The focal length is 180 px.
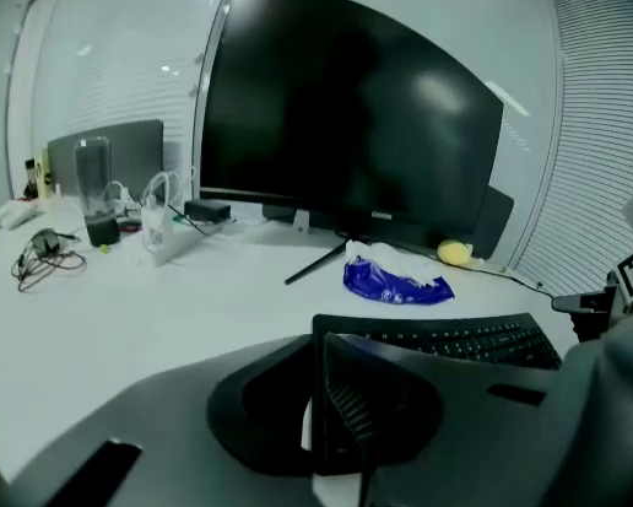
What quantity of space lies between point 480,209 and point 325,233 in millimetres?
420

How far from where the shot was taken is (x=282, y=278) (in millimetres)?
295

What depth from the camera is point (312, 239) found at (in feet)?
1.454

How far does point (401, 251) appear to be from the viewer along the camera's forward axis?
0.480 m

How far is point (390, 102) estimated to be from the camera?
23.4cm

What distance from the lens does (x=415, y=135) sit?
10.51 inches

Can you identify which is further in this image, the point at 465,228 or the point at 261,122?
the point at 465,228

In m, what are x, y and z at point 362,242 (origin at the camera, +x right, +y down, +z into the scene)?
(0.110, -0.026, 0.433)

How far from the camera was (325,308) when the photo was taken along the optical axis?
253 mm

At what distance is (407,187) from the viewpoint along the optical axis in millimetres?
310

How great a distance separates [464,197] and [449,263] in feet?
0.639

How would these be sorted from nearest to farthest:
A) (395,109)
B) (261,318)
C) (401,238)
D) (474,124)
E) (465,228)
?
1. (261,318)
2. (395,109)
3. (474,124)
4. (465,228)
5. (401,238)

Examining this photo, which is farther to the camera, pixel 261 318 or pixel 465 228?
pixel 465 228

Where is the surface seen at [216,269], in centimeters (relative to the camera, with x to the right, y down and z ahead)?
(-16.1, 2.7, 27.9)

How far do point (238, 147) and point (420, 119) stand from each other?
31.0 centimetres

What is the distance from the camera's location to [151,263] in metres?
0.247

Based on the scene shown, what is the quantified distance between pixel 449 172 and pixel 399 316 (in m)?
0.308

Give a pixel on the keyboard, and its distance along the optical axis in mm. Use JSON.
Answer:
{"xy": [458, 338], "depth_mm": 181}
